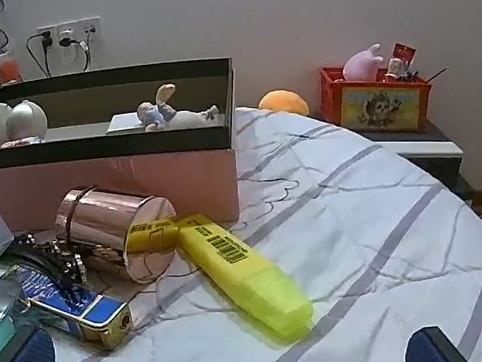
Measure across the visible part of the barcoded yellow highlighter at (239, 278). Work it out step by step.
Actual size: about 2.4 cm
Opposite edges: (227, 294), (259, 254)
Apparent size = sqrt((259 - 227)^2 + (294 - 254)^2) = 51 px
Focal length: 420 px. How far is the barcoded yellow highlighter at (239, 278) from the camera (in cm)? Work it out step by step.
Distance = focal length * actual size / apparent size = 420 * 2.4 / 51 = 19.8 cm
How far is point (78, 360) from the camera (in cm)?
16.1
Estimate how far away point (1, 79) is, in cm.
122.3
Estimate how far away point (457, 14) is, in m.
1.18
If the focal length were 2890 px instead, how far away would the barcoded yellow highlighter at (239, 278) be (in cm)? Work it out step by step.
Distance = focal length * actual size / apparent size = 2890 * 2.4 / 51 = 136.0 cm
